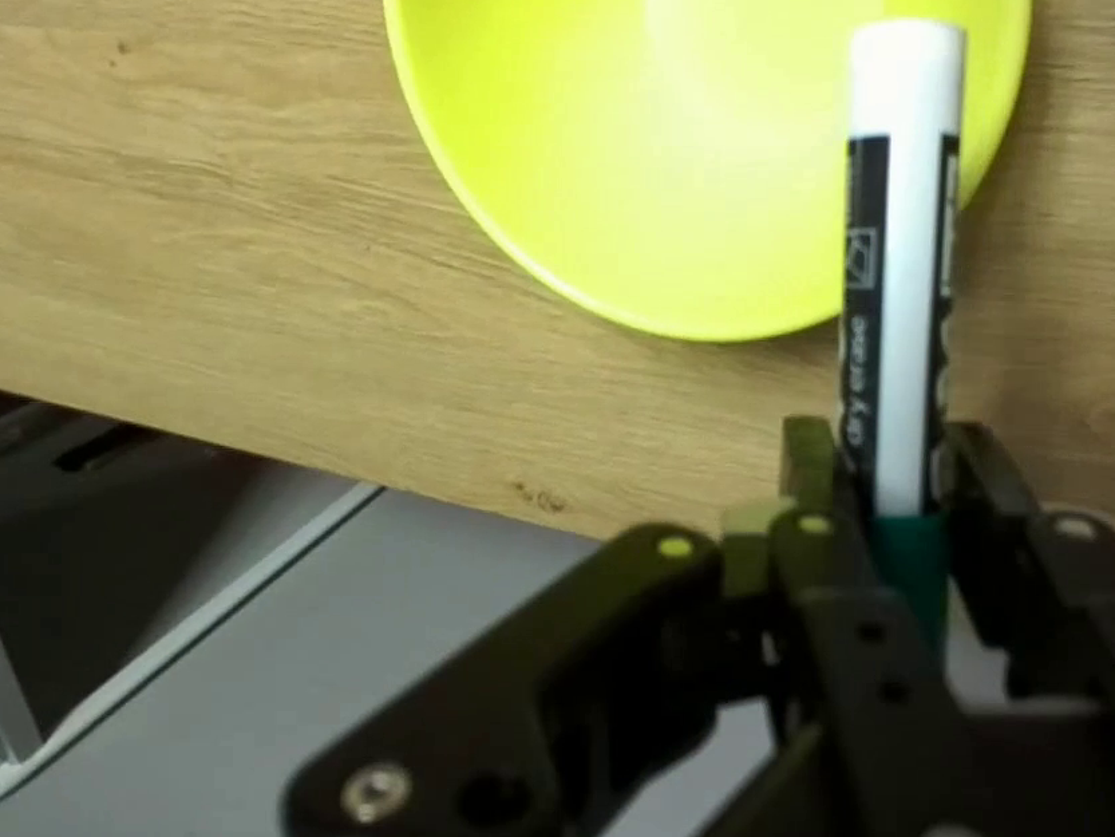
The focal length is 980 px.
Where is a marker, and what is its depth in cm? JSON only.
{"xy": [905, 52], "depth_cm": 14.3}
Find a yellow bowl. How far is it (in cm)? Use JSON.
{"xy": [620, 39], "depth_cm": 32.0}
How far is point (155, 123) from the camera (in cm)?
42.3
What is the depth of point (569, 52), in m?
0.313
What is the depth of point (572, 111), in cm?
31.4
